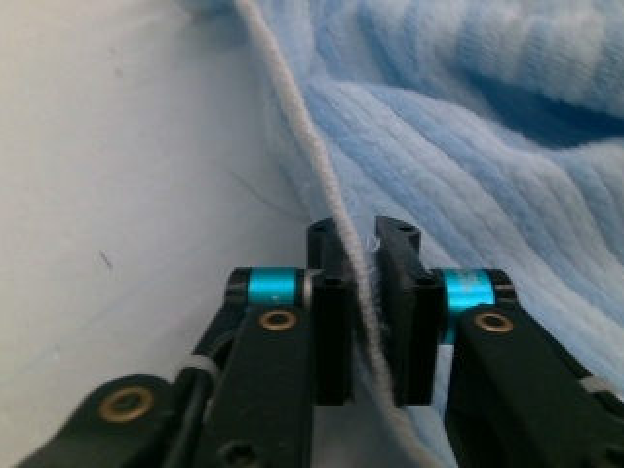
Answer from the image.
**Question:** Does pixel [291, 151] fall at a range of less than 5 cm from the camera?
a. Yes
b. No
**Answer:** b.

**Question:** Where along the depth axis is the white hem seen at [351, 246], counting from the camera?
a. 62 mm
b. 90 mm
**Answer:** b.

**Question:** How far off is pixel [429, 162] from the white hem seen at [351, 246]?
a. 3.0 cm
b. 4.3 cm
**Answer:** b.

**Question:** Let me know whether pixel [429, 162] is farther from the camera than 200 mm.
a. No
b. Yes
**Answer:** a.

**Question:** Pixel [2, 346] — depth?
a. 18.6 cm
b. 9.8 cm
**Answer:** b.

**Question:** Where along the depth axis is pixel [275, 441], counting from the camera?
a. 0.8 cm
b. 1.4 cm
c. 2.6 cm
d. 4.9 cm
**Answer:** d.

